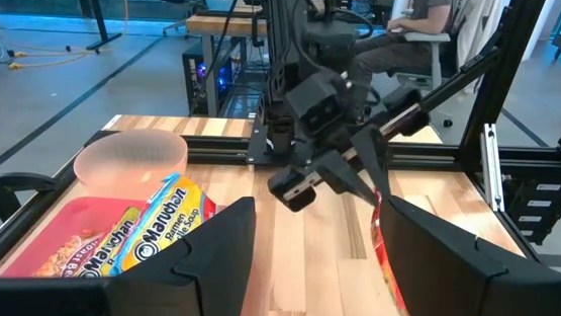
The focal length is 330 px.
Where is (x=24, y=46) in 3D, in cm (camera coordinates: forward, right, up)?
(392.9, -301.4, 131.9)

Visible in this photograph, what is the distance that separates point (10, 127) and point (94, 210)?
265.5 cm

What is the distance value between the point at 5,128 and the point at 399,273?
10.181 feet

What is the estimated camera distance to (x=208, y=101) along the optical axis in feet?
6.735

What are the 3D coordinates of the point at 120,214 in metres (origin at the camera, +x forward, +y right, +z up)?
(0.434, -0.208, -0.073)

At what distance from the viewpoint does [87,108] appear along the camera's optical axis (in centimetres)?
269.2

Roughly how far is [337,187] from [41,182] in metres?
0.471

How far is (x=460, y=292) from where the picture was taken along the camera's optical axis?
65 millimetres

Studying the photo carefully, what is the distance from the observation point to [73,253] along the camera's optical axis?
0.391m

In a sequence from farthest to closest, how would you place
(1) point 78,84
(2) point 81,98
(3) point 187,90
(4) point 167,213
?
(1) point 78,84 > (2) point 81,98 > (3) point 187,90 > (4) point 167,213

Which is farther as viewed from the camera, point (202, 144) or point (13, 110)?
point (13, 110)

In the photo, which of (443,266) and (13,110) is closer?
(443,266)

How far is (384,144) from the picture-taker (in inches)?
12.87

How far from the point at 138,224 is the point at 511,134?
285.2 centimetres

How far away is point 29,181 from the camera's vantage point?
1.715 feet

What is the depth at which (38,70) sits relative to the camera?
339.9cm

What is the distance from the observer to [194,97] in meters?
2.529
